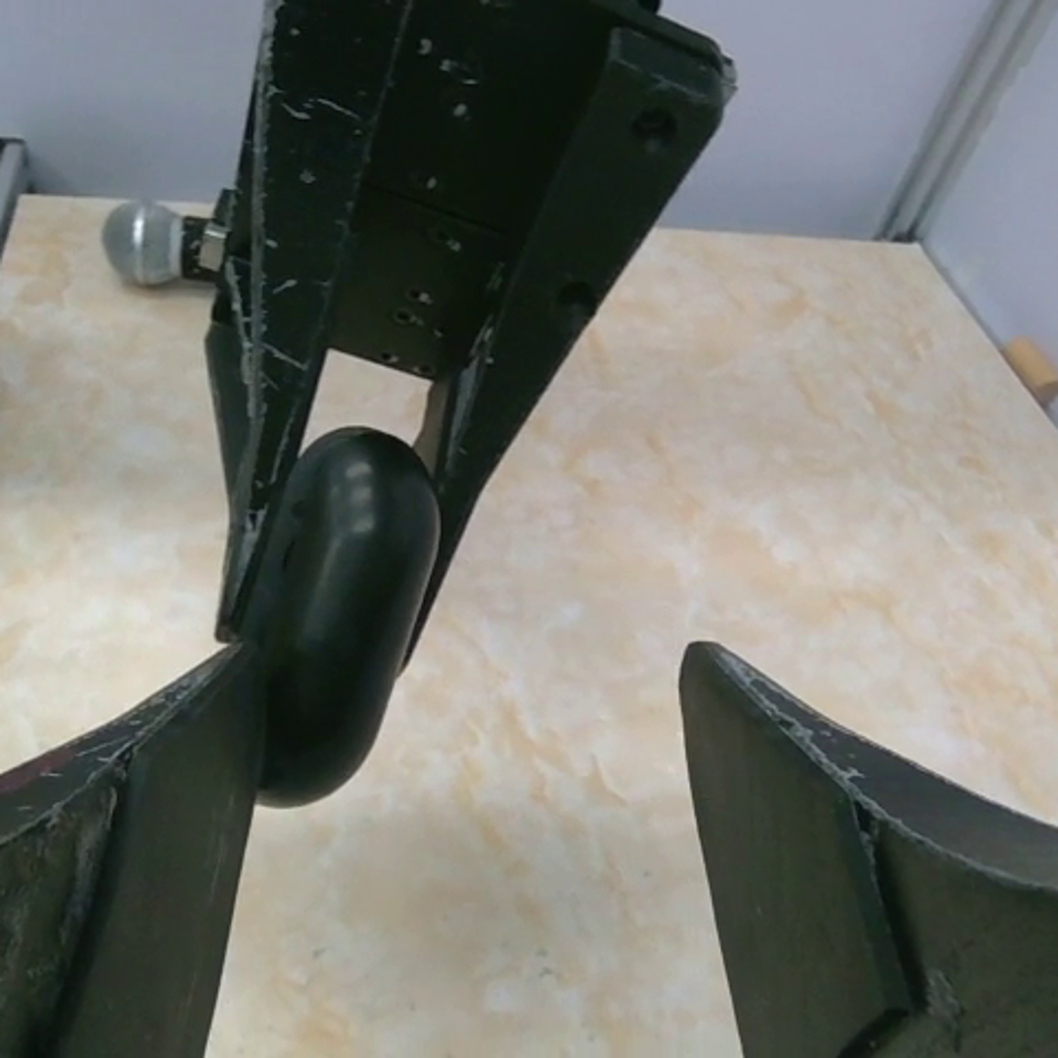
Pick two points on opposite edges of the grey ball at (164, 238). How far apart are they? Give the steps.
Actual size ~ 4.8 cm
Endpoints: (152, 287), (171, 210)
Apparent size = sqrt((171 - 152)**2 + (287 - 210)**2) = 79 px
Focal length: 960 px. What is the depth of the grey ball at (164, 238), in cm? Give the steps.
Depth = focal length * actual size / apparent size = 960 * 4.8 / 79 = 58.3 cm
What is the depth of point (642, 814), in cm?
42.2
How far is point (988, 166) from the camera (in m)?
0.77
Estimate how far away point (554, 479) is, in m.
0.55
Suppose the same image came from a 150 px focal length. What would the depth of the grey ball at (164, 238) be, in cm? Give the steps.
Depth = focal length * actual size / apparent size = 150 * 4.8 / 79 = 9.1 cm
